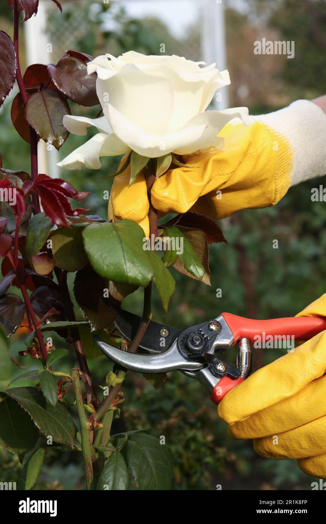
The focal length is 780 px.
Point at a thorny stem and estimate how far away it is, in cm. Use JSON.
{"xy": [145, 310], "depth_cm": 48.0}
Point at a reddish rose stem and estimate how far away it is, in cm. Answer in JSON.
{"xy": [77, 339], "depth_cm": 51.5}
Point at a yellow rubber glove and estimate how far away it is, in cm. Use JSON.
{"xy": [211, 174], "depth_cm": 52.1}
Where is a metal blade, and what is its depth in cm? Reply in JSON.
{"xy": [148, 360], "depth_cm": 49.5}
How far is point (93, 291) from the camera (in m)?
0.478
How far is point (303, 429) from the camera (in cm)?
50.3
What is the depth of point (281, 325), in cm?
53.5
